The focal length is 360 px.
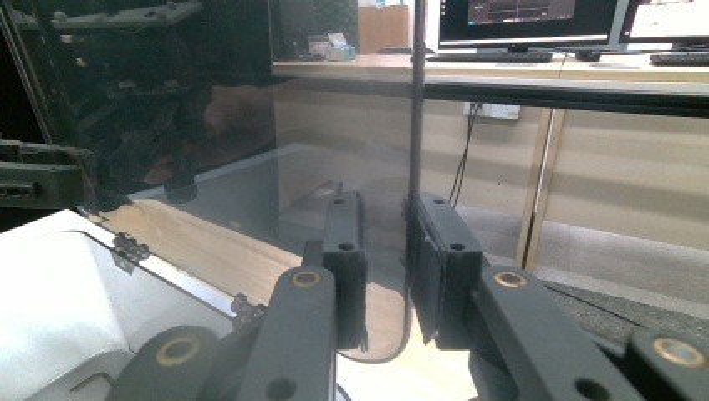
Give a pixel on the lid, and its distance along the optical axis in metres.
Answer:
(335, 107), 0.097 metres

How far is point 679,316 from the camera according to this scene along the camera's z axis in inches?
45.61

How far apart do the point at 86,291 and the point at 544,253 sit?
1.47 metres

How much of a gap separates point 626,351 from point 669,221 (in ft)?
4.36

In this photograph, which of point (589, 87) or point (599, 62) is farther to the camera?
point (599, 62)

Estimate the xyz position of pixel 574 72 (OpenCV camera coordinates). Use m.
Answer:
(0.617, -0.356, 1.009)

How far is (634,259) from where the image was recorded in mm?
1400

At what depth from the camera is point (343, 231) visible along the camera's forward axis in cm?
8.4

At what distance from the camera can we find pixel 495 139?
1191mm

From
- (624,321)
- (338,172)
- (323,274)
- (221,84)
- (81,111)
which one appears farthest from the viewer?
(624,321)

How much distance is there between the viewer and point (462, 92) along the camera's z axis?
85.1cm

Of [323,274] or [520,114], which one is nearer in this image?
[323,274]

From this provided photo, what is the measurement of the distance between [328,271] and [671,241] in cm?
138.4

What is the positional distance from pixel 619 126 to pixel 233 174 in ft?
3.91

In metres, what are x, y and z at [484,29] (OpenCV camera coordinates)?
(0.506, -0.663, 1.402)

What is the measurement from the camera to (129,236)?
21.2 centimetres

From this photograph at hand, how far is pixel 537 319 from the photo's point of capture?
0.06m

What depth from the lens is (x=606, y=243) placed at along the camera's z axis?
1498mm
